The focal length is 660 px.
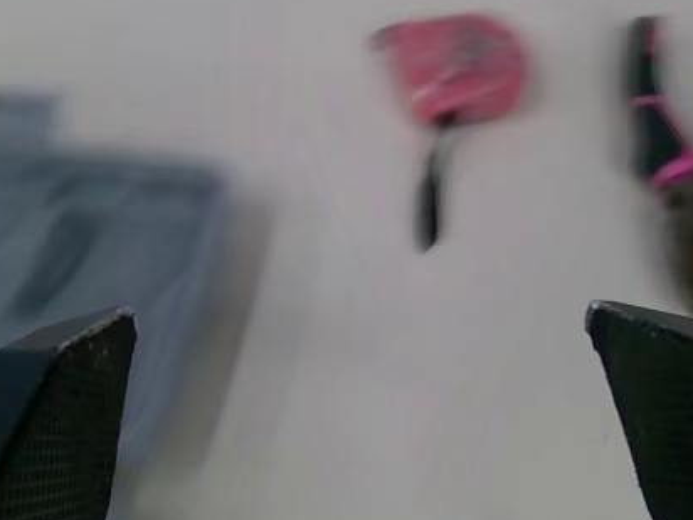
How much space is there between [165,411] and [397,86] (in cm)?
17.7

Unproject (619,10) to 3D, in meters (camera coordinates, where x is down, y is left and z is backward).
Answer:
(-0.119, -0.130, -0.323)

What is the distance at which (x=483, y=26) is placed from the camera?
0.306 metres

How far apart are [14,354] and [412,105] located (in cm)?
23.9

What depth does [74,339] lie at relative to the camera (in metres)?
0.076

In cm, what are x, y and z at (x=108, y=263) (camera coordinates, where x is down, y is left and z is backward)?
(0.1, 8.8, -23.9)

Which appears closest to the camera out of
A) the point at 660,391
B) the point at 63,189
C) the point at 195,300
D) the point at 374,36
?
the point at 660,391

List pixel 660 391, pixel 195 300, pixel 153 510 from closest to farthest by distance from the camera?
pixel 660 391 → pixel 153 510 → pixel 195 300

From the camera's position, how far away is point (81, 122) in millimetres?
296

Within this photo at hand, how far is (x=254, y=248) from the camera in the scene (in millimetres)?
252

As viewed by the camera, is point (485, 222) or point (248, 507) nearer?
point (248, 507)

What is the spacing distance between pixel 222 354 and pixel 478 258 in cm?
9.9

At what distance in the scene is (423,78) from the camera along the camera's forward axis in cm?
29.0

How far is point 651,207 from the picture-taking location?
10.15 inches

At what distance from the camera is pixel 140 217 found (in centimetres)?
25.4

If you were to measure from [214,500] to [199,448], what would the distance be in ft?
0.057

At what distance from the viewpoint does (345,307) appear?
0.237 metres

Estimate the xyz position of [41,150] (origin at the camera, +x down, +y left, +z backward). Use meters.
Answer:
(-0.048, 0.134, -0.282)

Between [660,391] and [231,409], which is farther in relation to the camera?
[231,409]

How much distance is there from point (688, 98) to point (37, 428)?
29.8 centimetres

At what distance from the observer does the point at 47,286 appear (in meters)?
0.233

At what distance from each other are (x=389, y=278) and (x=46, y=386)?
0.183 meters
